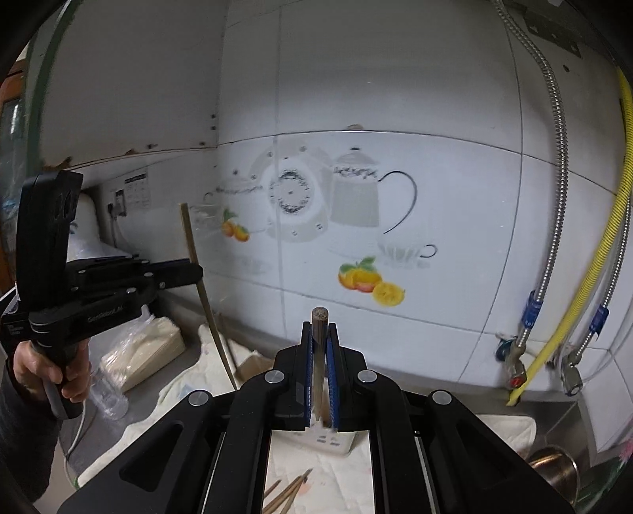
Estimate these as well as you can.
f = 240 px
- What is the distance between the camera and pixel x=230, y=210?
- 401 mm
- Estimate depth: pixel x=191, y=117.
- 294 mm
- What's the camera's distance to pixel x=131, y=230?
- 614 mm
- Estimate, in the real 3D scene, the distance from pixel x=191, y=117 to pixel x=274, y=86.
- 139 mm
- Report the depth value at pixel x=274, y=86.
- 282 mm
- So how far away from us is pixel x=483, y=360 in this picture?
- 301 mm
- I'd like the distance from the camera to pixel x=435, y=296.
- 305 mm
